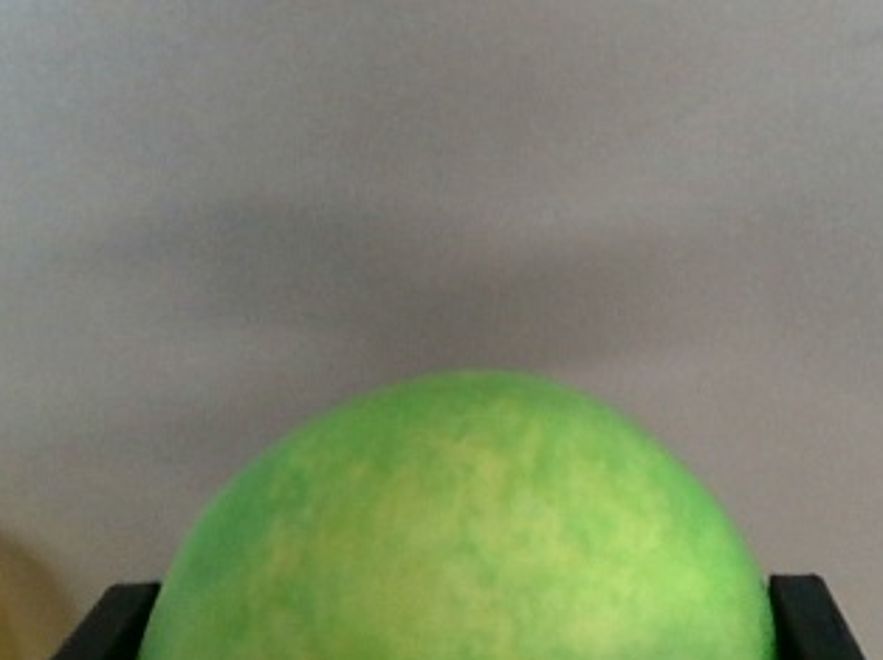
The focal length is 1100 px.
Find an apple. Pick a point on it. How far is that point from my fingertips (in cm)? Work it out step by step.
Where the fingertips would meet: pixel (468, 605), depth ≈ 16.4 cm
Apple: pixel (461, 633), depth ≈ 10.9 cm
Forward = object depth - fingertip depth = 10.9 - 16.4 = -5.5 cm
Right of the fingertips ≈ 0.3 cm
Down from the fingertips ≈ -1.7 cm
Distance = √(forward² + right² + down²) = √((-5.5)² + 0.3² + (-1.7)²) = 5.8 cm
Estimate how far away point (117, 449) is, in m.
0.306
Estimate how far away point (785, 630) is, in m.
0.136
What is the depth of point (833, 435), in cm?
28.3
